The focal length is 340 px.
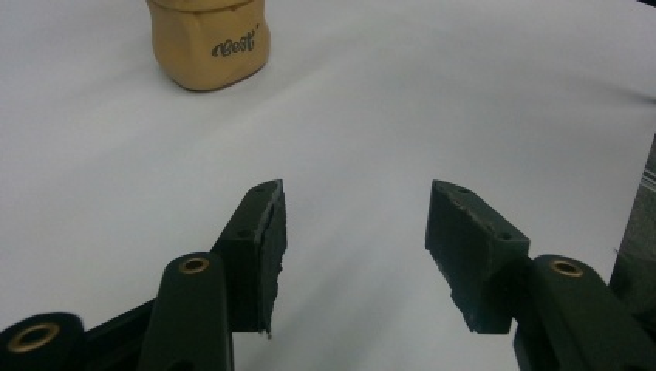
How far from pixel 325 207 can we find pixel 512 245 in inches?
5.53

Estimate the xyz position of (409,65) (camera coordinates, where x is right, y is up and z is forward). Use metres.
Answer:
(0.071, 0.106, 0.296)

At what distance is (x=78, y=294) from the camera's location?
0.536 feet

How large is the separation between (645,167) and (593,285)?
26.9cm

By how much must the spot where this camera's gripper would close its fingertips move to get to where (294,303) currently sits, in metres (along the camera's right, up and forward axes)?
(-0.027, -0.053, 0.058)

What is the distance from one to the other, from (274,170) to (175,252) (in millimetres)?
76

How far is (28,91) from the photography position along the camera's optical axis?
0.235m

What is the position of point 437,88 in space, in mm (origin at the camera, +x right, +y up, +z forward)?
(91, 81, 281)

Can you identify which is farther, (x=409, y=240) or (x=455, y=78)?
(x=455, y=78)

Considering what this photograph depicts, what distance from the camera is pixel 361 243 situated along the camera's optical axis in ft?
0.638

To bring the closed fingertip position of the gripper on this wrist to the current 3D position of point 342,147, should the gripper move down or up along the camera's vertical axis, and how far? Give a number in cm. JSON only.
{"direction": "up", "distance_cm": 3.4}

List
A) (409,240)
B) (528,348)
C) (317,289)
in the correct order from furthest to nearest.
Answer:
1. (409,240)
2. (317,289)
3. (528,348)

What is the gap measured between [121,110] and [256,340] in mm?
183

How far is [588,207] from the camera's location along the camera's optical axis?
0.225 metres

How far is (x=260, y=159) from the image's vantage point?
22.1cm

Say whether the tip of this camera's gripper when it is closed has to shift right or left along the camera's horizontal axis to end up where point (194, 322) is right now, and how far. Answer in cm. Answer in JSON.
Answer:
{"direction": "left", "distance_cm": 3.1}

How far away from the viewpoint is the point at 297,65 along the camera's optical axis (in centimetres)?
28.0

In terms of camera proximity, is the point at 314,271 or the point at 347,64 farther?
the point at 347,64

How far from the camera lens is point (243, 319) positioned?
75 mm

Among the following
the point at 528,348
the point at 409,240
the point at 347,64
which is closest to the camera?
the point at 528,348

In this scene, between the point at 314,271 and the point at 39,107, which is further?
the point at 39,107

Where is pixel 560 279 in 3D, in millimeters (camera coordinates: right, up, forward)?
(44, -18, 64)

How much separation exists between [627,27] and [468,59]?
0.740 ft

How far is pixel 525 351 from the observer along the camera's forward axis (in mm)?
67

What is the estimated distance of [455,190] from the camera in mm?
93

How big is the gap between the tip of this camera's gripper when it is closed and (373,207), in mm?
97
